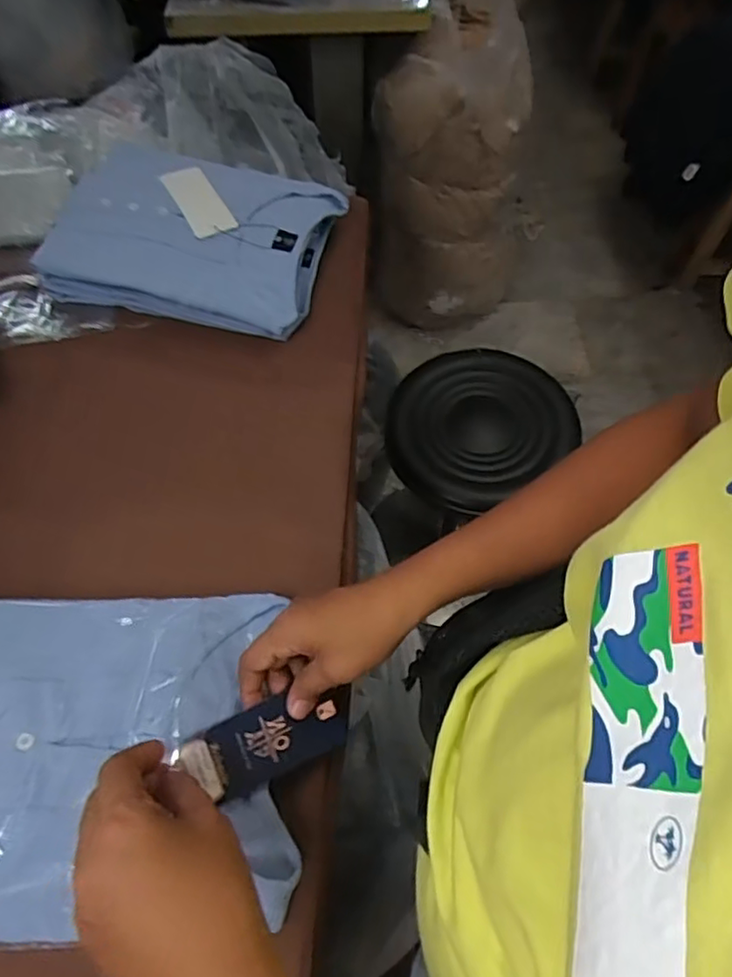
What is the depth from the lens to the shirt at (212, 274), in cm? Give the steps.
Edges: (57, 218), (318, 270)
Real size parallel to the image plane ≈ 29.0 cm
Apparent size = √((318 - 57)² + (270 - 218)²) = 266 px
Focal length ≈ 610 px
Distance from the camera = focal length · real size / apparent size = 610 · 29.0 / 266 = 66.5 cm
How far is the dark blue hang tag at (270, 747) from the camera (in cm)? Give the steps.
Edges: (189, 776), (345, 691)
Real size parallel to the image plane ≈ 11.6 cm
Apparent size = √((345 - 189)² + (776 - 691)²) = 178 px
Distance from the camera = focal length · real size / apparent size = 610 · 11.6 / 178 = 39.8 cm
